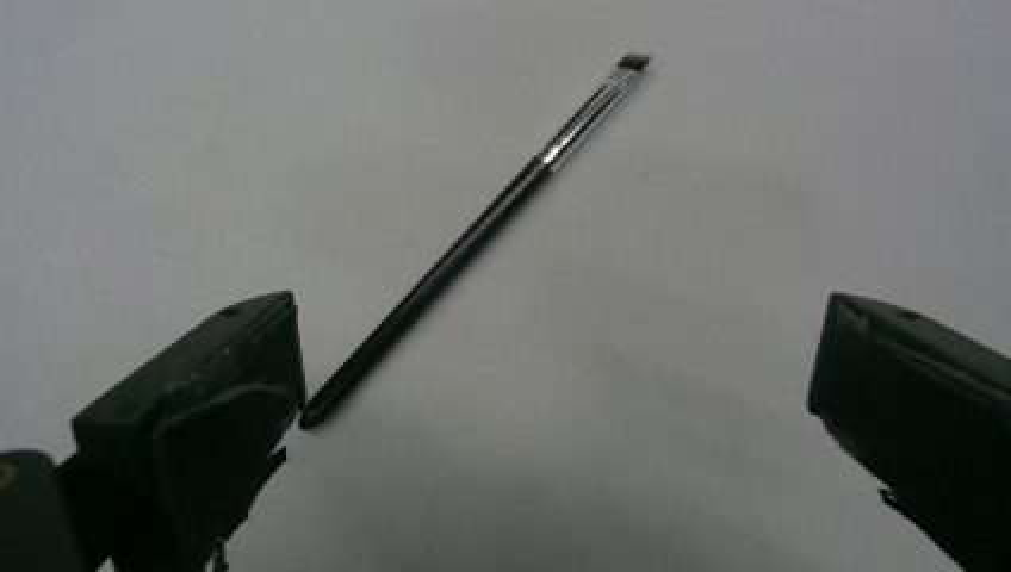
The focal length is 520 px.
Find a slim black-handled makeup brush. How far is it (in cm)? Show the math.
Location: (616, 84)
Edge pixels: (301, 428), (643, 55)
Size in the image = sqrt((643 - 301)^2 + (428 - 55)^2) = 506 px
Physical size: about 15.4 cm
Distance from the camera = focal length * physical size / size in the image = 520 * 15.4 / 506 = 15.8 cm
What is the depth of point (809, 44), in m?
0.16
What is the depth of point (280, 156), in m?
0.17
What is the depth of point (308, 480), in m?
0.15
